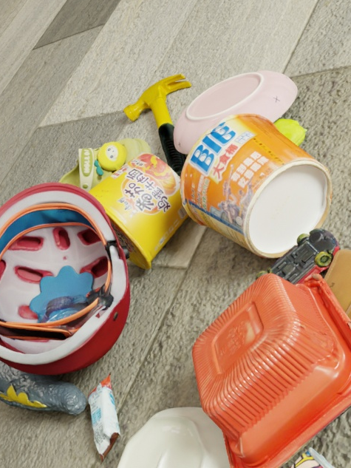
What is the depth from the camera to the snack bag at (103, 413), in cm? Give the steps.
Edge pixels: (109, 375), (101, 460)
Physical size across the line of sight: about 10.0 cm
Apparent size = sqrt((109 - 101)^2 + (460 - 375)^2) = 85 px
Focal length: about 680 px
Depth = focal length * physical size / apparent size = 680 * 10.0 / 85 = 80.0 cm
